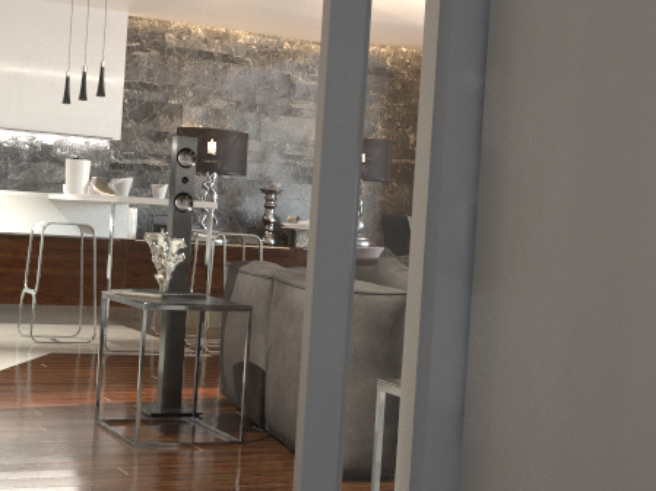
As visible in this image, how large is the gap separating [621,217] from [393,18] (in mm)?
615

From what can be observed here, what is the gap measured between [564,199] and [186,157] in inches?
170

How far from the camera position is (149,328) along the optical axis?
10.2 m

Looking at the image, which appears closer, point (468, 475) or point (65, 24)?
point (468, 475)

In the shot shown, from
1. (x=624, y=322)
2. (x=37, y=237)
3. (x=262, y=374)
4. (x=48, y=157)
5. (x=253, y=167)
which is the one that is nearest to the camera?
(x=624, y=322)

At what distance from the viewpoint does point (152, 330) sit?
380 inches

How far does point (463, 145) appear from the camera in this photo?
2.10 m

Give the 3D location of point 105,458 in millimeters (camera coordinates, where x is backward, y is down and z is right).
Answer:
(-4826, 784, -814)

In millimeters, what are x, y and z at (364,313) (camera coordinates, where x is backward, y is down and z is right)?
(-2053, 108, 59)

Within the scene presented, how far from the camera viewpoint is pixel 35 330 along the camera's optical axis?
9455 millimetres

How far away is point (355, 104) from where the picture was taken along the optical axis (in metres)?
2.01

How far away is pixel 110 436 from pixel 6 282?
4.82m

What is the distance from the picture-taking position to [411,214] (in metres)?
2.08

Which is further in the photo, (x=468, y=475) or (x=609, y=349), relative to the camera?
(x=468, y=475)

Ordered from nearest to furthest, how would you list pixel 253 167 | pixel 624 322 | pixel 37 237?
1. pixel 624 322
2. pixel 37 237
3. pixel 253 167

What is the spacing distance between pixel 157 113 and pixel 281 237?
5.10 ft

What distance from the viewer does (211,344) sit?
9.23 m

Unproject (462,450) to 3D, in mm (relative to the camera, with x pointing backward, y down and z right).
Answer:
(-2101, 337, 221)

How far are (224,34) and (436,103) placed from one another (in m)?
9.32

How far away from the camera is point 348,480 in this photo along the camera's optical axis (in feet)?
6.73

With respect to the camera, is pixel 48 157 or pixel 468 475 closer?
pixel 468 475

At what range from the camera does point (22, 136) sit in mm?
10516

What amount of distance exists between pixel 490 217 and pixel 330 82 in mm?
330
